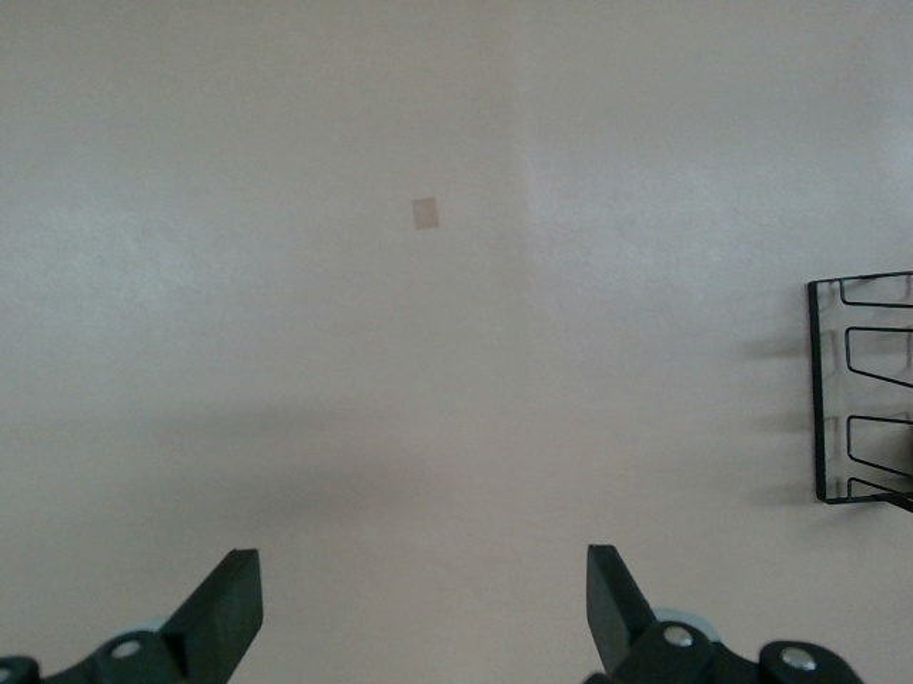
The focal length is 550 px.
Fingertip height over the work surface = 39.1 centimeters
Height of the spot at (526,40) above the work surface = 0.0 centimeters
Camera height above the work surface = 55.1 centimeters
